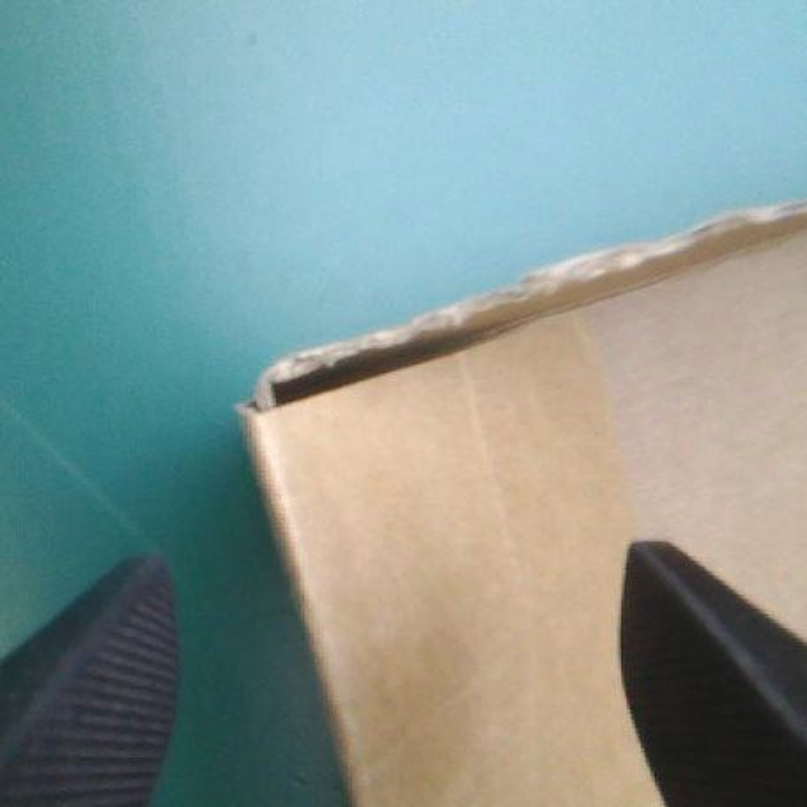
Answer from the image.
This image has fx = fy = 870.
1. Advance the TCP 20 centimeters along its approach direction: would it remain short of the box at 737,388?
nope
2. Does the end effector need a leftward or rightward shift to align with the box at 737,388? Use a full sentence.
The side of the gripper that the box at 737,388 is on is the right.
